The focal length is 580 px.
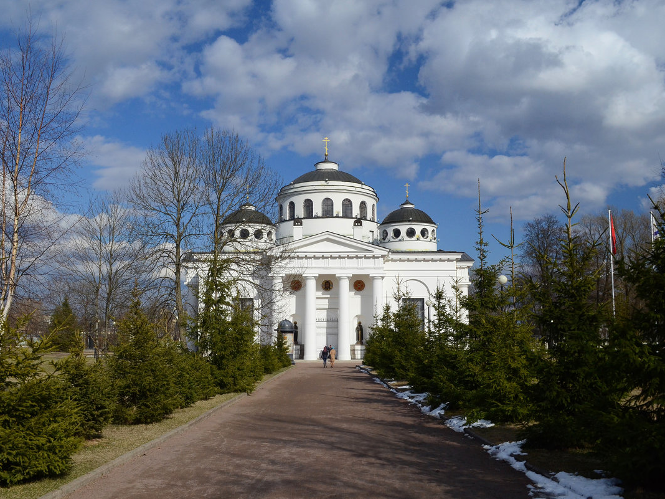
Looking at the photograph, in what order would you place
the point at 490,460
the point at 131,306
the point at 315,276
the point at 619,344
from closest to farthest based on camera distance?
the point at 619,344
the point at 490,460
the point at 131,306
the point at 315,276

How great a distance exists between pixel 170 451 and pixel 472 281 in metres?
9.66

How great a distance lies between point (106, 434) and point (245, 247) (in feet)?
62.2

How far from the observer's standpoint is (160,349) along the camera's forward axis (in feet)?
47.0

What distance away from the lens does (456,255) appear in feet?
197

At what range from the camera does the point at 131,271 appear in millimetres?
28535

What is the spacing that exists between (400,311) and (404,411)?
13.0 m

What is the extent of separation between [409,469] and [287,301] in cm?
4818

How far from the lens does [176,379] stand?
15.4 m

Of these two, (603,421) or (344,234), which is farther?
(344,234)

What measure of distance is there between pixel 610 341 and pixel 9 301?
14627mm

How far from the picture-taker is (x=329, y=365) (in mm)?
44345

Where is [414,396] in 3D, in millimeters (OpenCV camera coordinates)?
(2746, 4938, 19581)

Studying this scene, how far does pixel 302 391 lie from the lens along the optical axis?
2228cm

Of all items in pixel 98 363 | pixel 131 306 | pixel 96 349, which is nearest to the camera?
pixel 98 363

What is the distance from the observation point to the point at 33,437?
7.61m

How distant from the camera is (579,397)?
32.3ft

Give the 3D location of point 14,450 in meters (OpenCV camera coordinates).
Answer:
(-4.08, 2.58, 7.38)

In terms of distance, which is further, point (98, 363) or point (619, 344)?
point (98, 363)

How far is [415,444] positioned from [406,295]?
26482 millimetres

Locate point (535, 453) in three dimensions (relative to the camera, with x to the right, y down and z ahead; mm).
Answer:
(3281, 3289, 9449)

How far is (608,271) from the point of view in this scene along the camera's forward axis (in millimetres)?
41595

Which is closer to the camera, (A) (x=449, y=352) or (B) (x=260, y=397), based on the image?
(A) (x=449, y=352)
